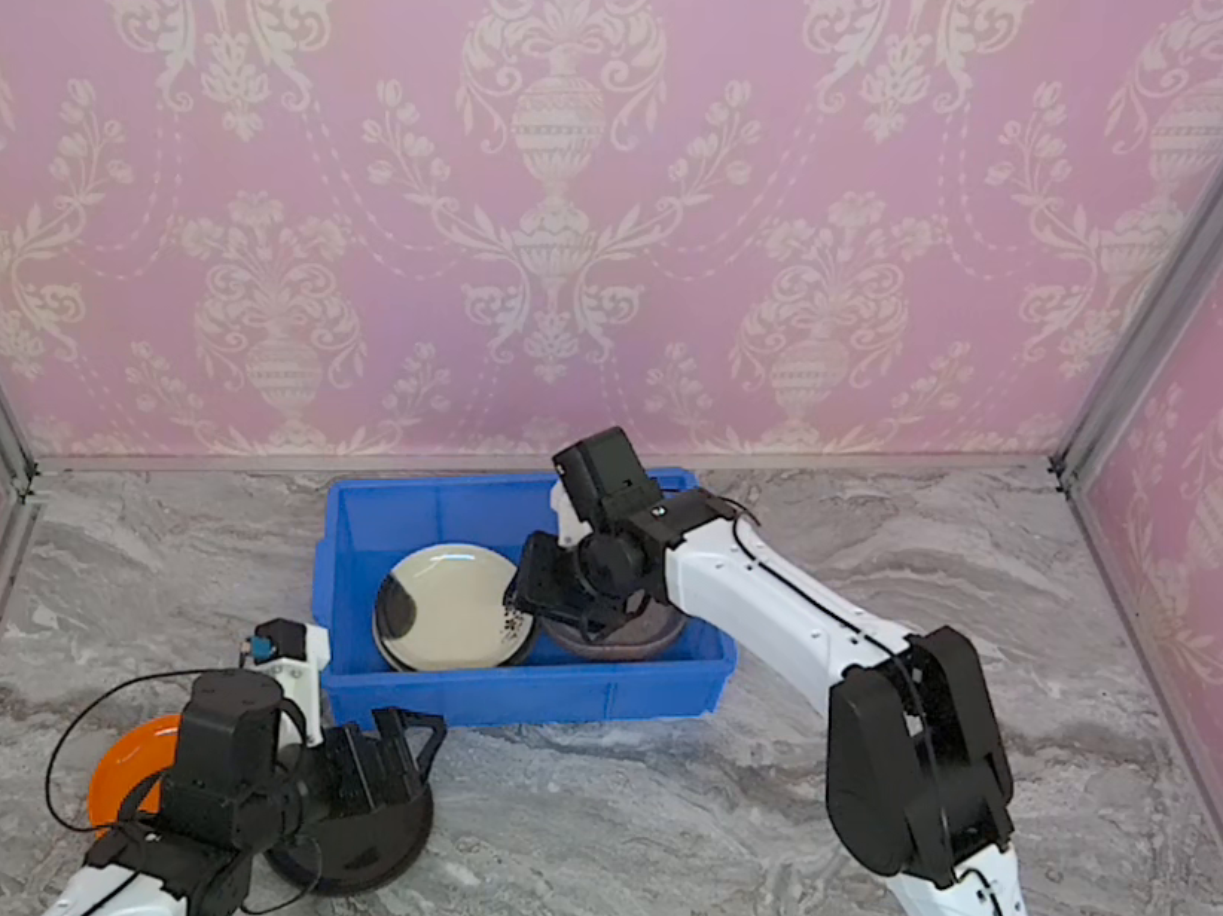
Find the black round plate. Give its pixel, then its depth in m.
(334, 858), 0.919 m
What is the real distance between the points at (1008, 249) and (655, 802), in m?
0.625
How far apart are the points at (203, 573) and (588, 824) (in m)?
0.479
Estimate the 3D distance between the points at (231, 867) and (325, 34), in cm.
66.4
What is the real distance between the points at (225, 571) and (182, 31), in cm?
50.5
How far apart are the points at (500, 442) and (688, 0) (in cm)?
50.6
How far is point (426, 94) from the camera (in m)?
0.949
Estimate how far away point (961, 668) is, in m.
0.635
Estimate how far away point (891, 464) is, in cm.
125.8
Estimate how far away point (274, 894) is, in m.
0.918
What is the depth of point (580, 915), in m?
0.912
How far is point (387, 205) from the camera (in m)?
1.018
